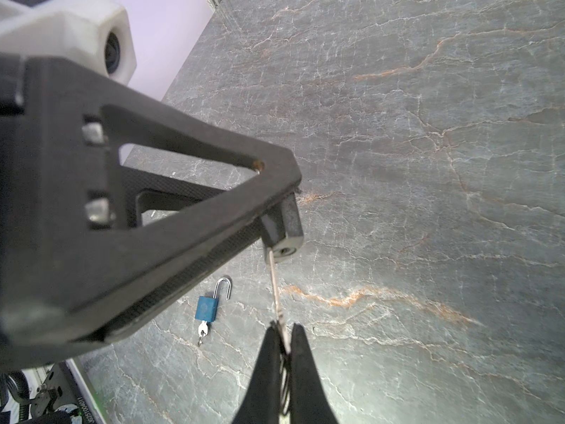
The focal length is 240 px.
In this image, the depth of the blue padlock at (x=207, y=307) is roughly 28.8 centimetres.
Seen from the camera, the point at (x=201, y=217) lies at a depth of 6.7 centimetres.
The range from the camera to the point at (x=531, y=200) is 20.0 centimetres.
The camera is separated from the point at (x=58, y=374) by 36.0 centimetres.
Measured from the camera, the point at (x=547, y=88) is 21.9 centimetres away.
In camera coordinates, the point at (x=469, y=389) has a depth of 18.2 centimetres.
Seen from the camera, the point at (x=487, y=221) lies at a depth of 20.8 centimetres.
From the point at (x=531, y=200) to the blue padlock at (x=207, y=307) it is 33.4 centimetres.
